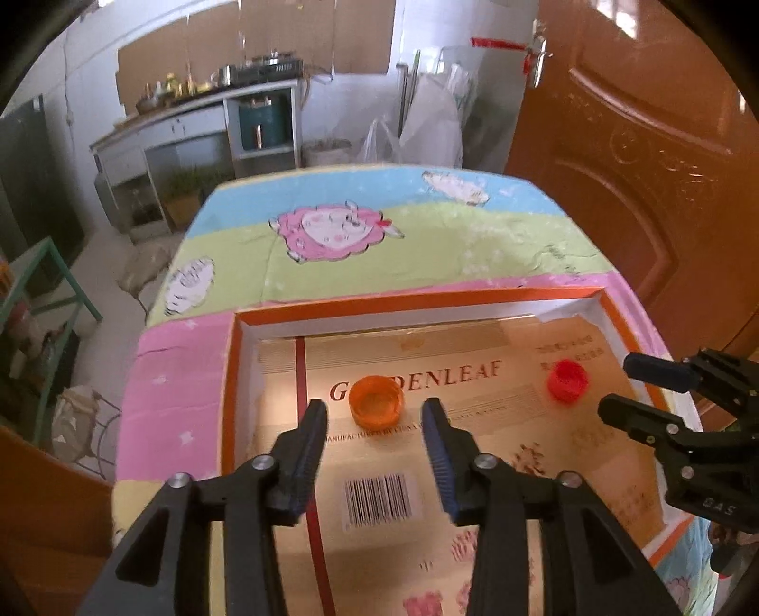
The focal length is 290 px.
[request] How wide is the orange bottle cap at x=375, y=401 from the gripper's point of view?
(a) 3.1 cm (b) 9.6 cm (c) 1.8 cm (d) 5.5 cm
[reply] a
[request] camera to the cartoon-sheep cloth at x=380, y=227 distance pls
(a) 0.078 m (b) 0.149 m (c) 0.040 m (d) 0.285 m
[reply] d
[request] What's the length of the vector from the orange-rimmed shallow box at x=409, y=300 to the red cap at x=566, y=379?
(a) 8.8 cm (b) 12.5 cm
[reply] b
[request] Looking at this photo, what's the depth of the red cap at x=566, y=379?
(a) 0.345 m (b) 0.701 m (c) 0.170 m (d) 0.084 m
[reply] c
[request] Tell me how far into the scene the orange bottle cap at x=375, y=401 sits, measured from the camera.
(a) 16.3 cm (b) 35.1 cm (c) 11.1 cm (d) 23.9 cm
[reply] a
